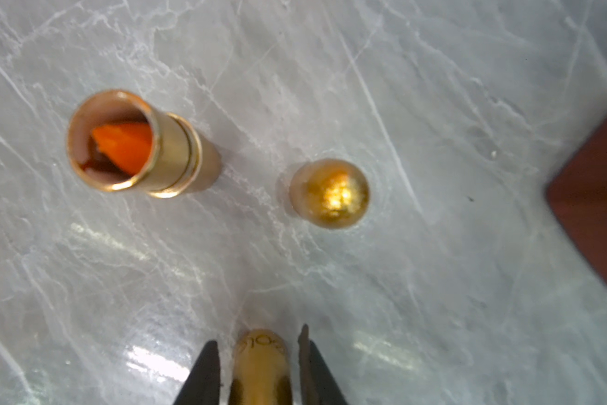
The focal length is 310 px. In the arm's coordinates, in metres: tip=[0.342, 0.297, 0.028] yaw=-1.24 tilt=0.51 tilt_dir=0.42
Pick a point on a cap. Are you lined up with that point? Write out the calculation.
Cap: pixel (261, 398)
Going straight down, the gripper lands at: (262, 357)
Error right in the picture ~ 0.002 m
Error up in the picture ~ -0.002 m
Picture right, in the arm's axes = (cos(yaw), sin(yaw)) = (cos(-1.24), sin(-1.24)) = (0.325, -0.946)
Picture up, in the arm's axes = (-sin(yaw), cos(yaw)) = (0.946, 0.325)
Move = error right * picture right + error up * picture up = 0.002 * (0.325, -0.946) + (-0.002) * (0.946, 0.325) = (-0.001, -0.003) m
New position = tip + move = (0.342, 0.297) + (-0.001, -0.003) = (0.341, 0.294) m
Distance to move = sqrt((-0.001)**2 + (-0.003)**2) = 0.003 m
Lined up (within 0.02 m)? 0.003 < 0.02, so yes
